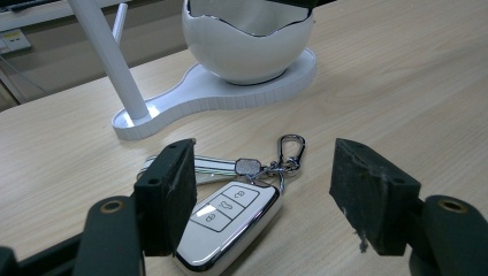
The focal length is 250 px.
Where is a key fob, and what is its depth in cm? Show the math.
Pixel: (233, 215)
Opposite edges: (201, 202), (247, 245)
Size in pixels = √((247 - 201)² + (245 - 202)²) = 63 px
Physical size ≈ 3.7 cm
Depth = focal length × physical size / size in pixels = 250 × 3.7 / 63 = 14.7 cm
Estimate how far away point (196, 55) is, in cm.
25.1
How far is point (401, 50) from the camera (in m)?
0.320
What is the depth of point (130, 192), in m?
0.189
